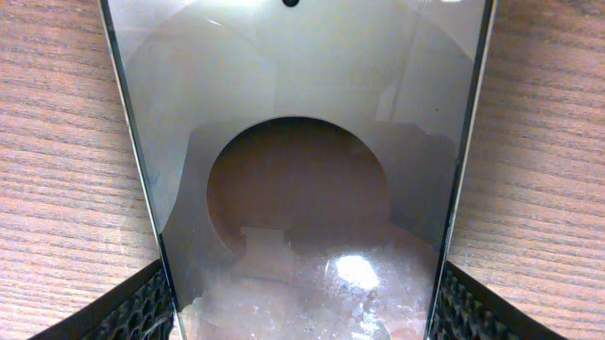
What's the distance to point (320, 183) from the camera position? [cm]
7.6 cm.
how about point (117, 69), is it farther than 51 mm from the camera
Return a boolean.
True
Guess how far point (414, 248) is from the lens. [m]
0.083 m.
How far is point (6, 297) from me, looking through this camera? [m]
0.102 m.
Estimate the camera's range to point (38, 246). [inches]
3.7 in.
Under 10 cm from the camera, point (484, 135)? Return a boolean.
True
